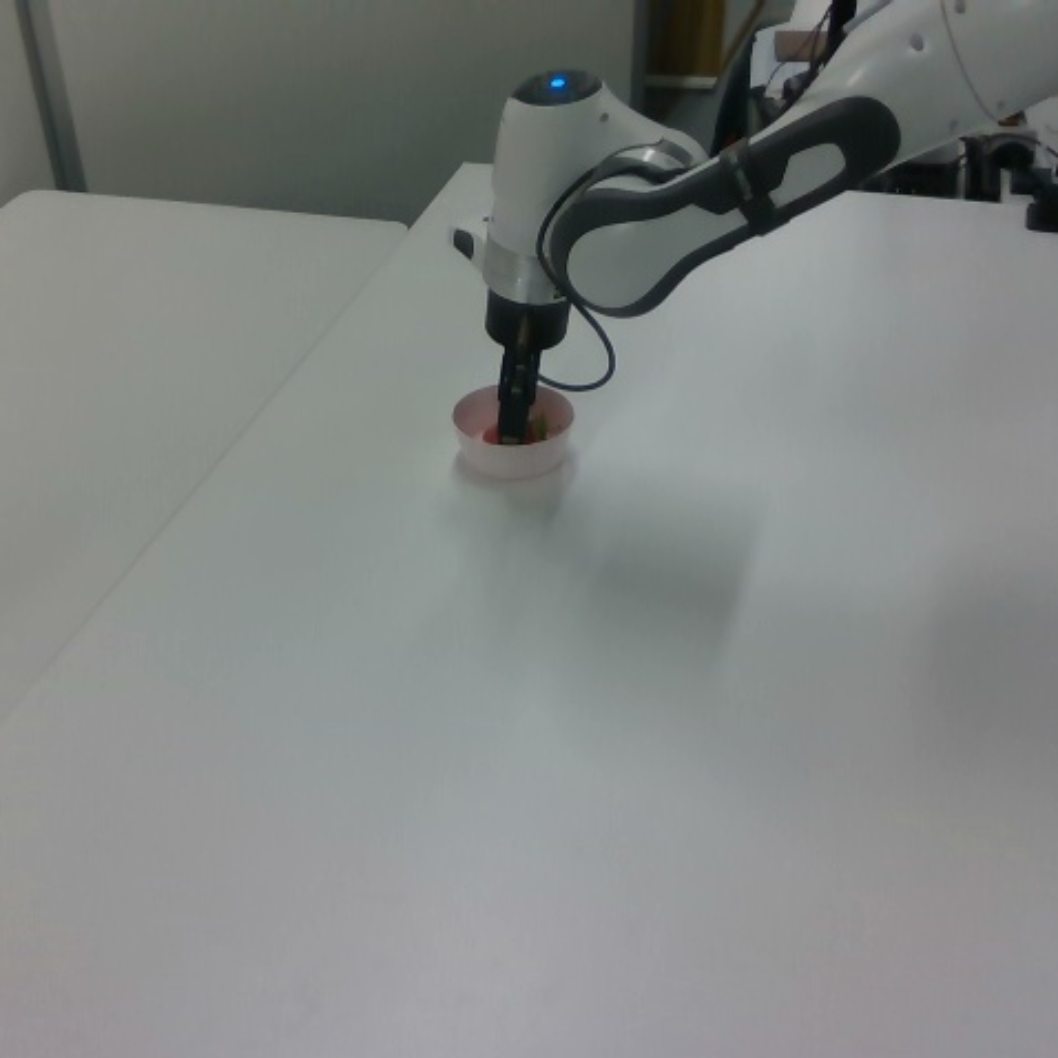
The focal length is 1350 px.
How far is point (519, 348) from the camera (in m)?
1.19
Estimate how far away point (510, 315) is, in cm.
117.0
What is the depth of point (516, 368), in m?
1.20
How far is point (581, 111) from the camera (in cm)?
103.8
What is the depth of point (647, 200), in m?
0.97
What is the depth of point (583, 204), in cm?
100.1
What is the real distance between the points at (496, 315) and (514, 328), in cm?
2.0
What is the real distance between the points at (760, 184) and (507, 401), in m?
0.32
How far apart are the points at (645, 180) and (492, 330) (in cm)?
22.8
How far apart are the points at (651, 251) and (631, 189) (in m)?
0.05
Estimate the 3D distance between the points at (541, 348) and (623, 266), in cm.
20.5
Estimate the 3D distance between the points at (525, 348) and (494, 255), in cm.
9.2
